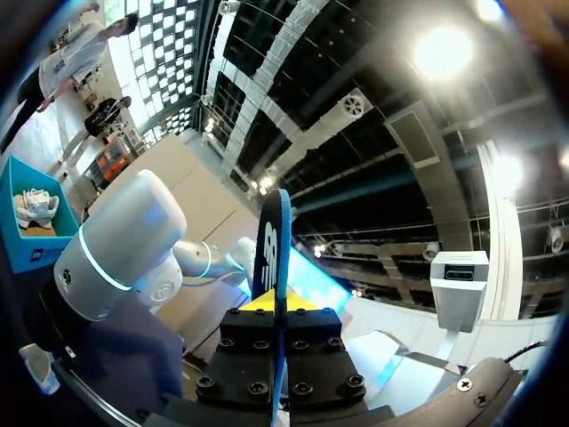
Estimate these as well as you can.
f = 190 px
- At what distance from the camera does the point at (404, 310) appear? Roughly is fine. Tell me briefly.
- Roughly 2.2 m from the viewpoint.
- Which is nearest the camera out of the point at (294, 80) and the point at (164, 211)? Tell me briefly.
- The point at (164, 211) is closest.
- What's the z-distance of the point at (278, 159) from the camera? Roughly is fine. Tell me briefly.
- The camera is 5.9 m from the point at (278, 159).
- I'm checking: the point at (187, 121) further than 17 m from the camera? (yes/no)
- No
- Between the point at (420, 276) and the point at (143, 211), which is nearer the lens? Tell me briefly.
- The point at (143, 211) is closer.
